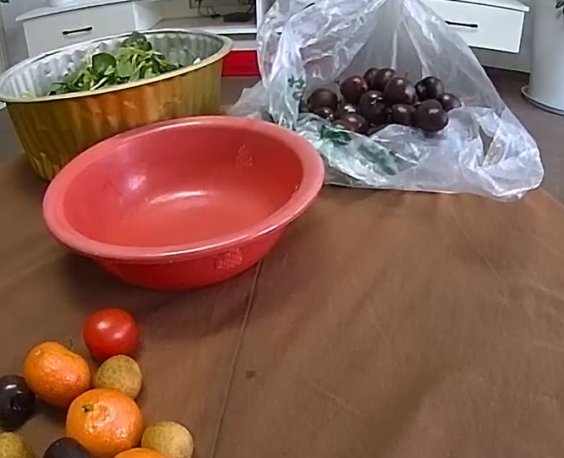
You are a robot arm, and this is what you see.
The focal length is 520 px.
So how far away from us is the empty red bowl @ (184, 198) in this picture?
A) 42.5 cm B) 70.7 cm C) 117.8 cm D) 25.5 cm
A) 42.5 cm
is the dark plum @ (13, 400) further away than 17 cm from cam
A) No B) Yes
B) Yes
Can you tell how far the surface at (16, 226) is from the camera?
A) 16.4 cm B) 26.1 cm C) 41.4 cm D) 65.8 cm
C) 41.4 cm
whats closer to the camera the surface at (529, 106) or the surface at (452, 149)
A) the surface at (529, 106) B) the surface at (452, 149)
B) the surface at (452, 149)
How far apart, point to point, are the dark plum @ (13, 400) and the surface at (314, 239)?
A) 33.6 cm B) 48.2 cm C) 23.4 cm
C) 23.4 cm
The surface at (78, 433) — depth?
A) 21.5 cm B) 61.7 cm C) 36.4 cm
A) 21.5 cm
